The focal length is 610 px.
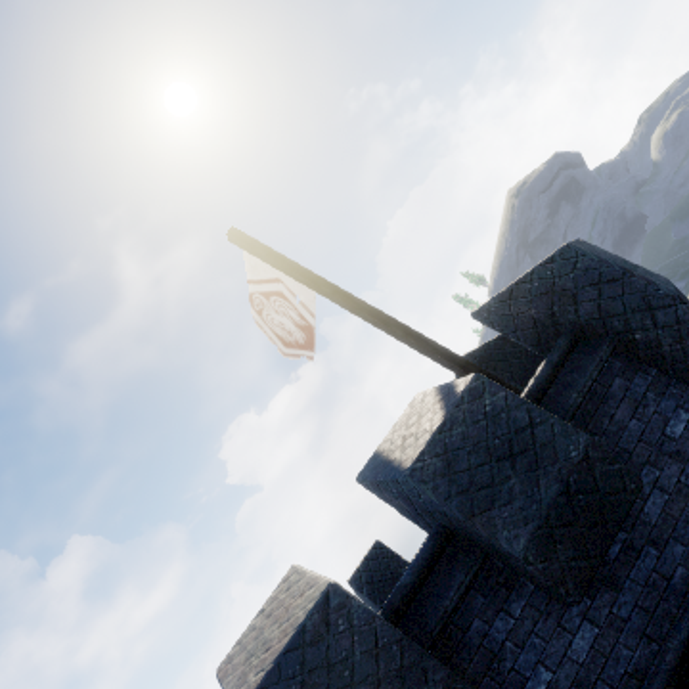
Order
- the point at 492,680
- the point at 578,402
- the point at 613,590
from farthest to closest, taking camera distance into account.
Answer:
the point at 578,402, the point at 613,590, the point at 492,680

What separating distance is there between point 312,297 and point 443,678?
220 inches

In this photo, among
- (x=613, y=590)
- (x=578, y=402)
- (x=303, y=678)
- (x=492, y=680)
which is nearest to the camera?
(x=303, y=678)

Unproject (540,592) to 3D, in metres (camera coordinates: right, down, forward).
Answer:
(1.77, 2.29, 5.90)

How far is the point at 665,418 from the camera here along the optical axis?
22.1ft

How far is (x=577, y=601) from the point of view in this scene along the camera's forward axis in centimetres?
562

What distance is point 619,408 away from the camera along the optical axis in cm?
678

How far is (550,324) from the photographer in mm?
7317

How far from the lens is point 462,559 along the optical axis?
598 cm

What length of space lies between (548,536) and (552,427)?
1.02 m

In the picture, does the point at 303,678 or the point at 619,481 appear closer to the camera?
the point at 303,678

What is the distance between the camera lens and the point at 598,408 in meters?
6.77

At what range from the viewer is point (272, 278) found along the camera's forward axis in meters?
9.60

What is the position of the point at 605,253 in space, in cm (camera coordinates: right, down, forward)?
(300, -105, 769)

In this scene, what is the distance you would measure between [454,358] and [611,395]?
6.56ft

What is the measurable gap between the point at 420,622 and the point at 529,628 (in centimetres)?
96

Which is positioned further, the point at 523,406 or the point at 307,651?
the point at 523,406

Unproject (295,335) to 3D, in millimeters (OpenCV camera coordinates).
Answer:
(-892, -134, 10639)

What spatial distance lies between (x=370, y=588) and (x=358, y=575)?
1.36ft

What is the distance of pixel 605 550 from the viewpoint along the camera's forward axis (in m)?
5.82

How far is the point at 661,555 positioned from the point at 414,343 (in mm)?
3634

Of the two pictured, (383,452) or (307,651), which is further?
(383,452)

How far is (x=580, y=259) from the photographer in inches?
279
